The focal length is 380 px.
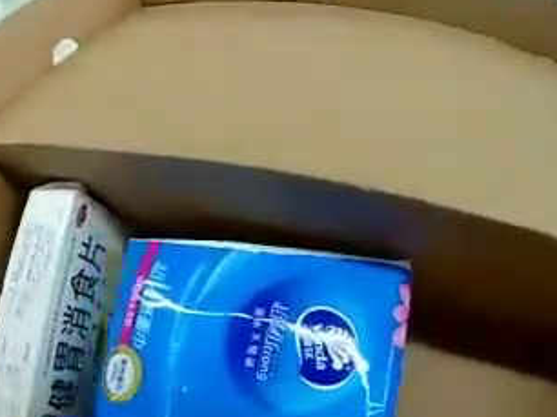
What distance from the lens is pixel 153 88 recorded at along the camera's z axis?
5.08 inches

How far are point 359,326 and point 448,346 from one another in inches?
3.01

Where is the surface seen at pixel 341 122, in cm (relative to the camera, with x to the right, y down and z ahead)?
(1.8, -2.4, 10.6)

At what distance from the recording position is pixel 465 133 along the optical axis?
0.340 ft

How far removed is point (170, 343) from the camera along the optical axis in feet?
0.327

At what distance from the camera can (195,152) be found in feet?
0.324

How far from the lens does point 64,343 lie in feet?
0.391

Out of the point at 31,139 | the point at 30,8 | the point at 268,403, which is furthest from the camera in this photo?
the point at 30,8

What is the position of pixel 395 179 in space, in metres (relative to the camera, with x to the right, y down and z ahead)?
(0.028, -0.007, 0.088)

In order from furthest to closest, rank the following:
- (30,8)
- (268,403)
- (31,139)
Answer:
1. (30,8)
2. (31,139)
3. (268,403)

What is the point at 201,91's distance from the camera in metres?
0.123

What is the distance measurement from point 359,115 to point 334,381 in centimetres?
7.4

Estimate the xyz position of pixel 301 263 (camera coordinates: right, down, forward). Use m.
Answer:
(0.007, 0.015, 0.108)

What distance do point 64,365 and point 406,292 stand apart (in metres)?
0.122

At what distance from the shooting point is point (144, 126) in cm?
11.0

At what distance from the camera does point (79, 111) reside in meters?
0.124

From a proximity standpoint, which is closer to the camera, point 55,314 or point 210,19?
point 55,314

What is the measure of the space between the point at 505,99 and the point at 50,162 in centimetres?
17.0

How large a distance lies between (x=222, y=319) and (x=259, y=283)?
0.014 m

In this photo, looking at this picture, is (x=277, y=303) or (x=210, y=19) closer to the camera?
(x=277, y=303)

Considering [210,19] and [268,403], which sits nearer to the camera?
[268,403]

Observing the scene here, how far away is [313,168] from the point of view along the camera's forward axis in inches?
3.58

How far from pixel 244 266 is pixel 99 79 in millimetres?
103
